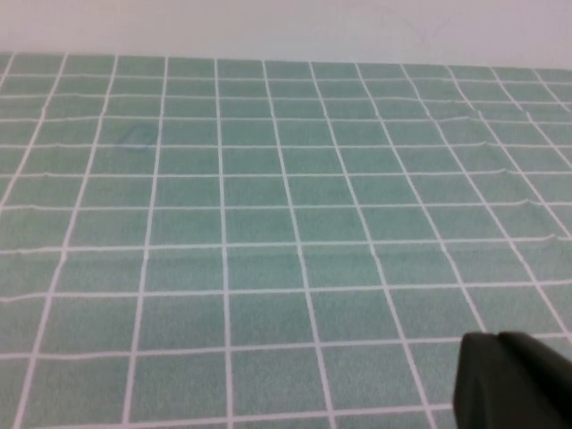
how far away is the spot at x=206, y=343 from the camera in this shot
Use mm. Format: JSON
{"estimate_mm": 294}
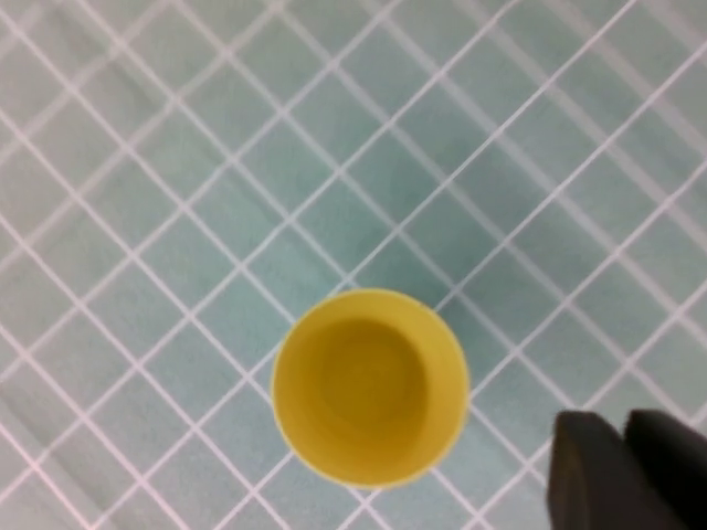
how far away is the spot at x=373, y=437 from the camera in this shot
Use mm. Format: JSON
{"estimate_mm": 328}
